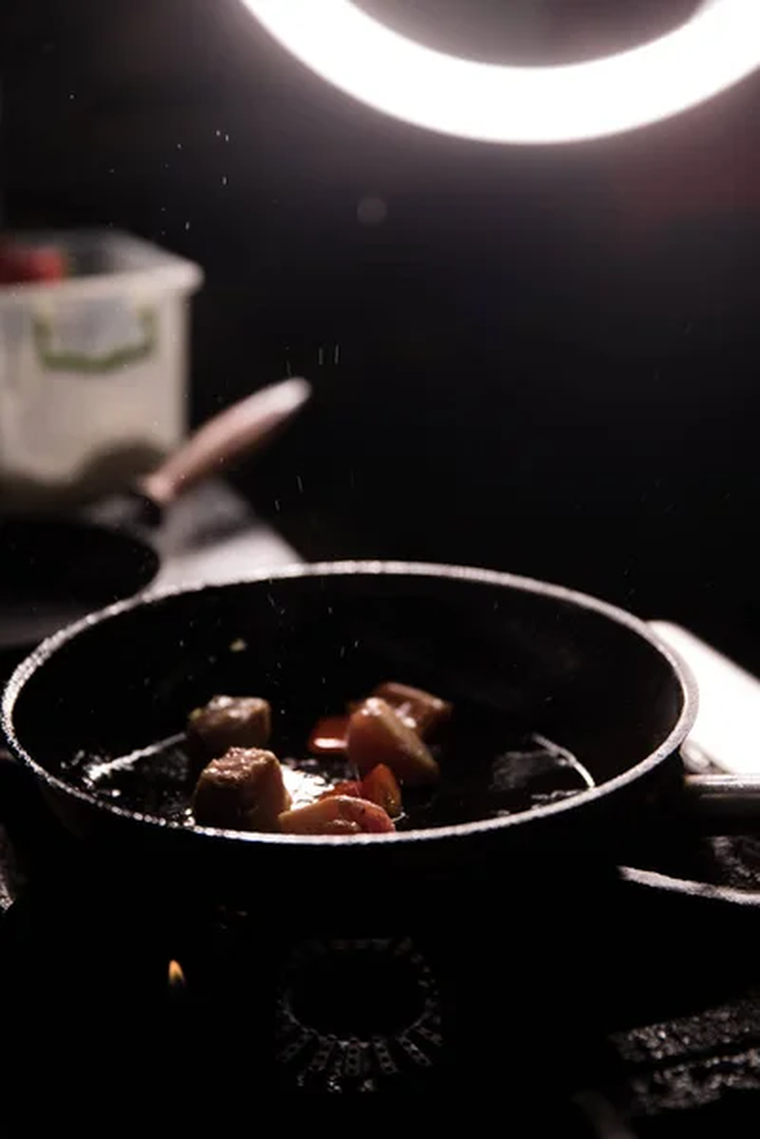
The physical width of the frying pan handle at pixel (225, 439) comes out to 3 cm.
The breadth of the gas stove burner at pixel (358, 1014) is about 6 cm.
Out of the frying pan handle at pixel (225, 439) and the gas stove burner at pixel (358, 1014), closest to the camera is the gas stove burner.
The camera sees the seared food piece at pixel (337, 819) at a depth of 74 cm.
